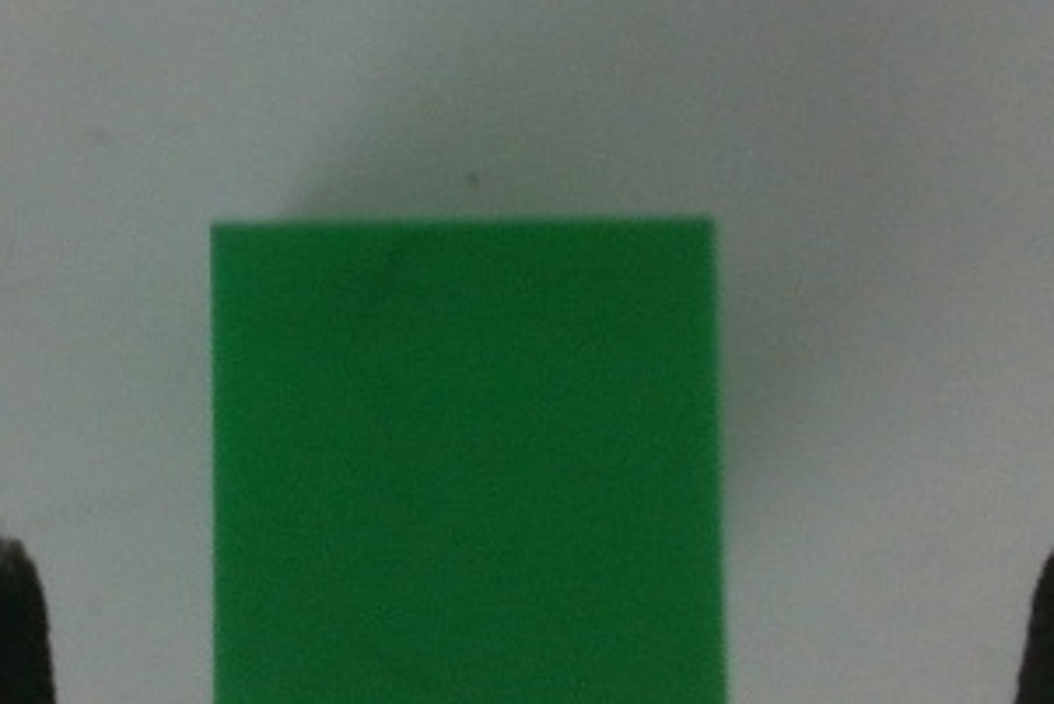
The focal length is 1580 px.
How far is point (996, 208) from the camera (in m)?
0.207
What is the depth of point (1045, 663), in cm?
11.4
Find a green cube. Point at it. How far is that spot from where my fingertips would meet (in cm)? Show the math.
Where the fingertips would meet: pixel (534, 670), depth ≈ 11.9 cm
Green cube: pixel (463, 362), depth ≈ 15.6 cm
Ahead = object depth − fingertip depth = 15.6 − 11.9 = 3.7 cm
Right of the fingertips ≈ -0.5 cm
Down from the fingertips ≈ -2.0 cm
Total distance = √(ahead² + right² + down²) = √(3.7² + (-0.5)² + (-2.0)²) = 4.2 cm
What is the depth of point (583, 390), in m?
0.159
